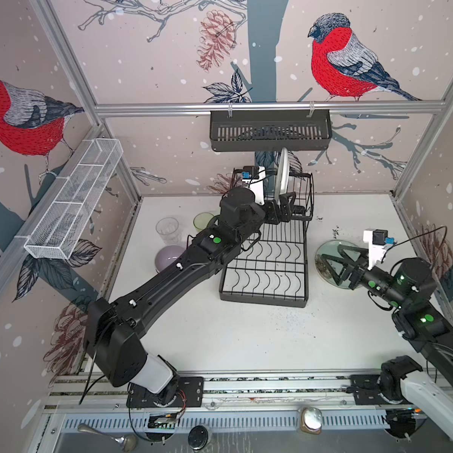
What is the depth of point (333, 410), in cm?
72.3
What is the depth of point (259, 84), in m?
0.921
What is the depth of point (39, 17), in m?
0.727
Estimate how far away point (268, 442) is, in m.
0.684
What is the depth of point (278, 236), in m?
1.057
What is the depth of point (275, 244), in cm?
103.6
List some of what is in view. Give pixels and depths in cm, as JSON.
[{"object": "clear glass tumbler", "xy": [168, 228], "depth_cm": 107.9}, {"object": "metal spoon", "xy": [127, 441], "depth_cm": 66.7}, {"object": "aluminium mounting rail", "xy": [93, 390], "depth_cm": 75.6}, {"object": "horizontal aluminium frame bar", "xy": [211, 107], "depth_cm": 96.3}, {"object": "small metal cup", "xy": [310, 422], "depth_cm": 61.8}, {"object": "white wire mesh shelf", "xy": [61, 225], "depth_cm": 73.0}]
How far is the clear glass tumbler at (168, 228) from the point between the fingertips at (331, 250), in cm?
65.0
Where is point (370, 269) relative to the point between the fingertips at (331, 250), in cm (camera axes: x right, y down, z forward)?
6.9, 3.5, -7.5
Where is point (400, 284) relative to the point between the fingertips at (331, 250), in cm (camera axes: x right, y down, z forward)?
9.9, 5.0, -15.0
